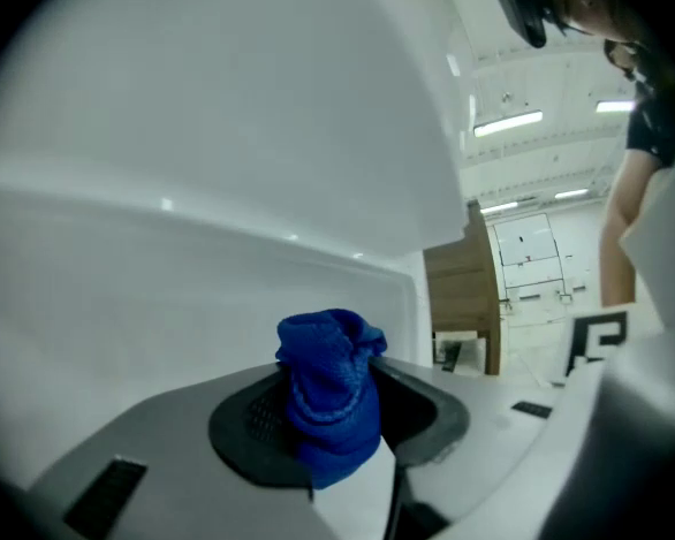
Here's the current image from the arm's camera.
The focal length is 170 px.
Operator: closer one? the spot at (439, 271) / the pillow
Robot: There isn't a pillow in this view.
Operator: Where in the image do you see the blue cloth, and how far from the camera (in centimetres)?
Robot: (328, 393), 7.8 cm
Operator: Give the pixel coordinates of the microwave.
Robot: I don't see a microwave.
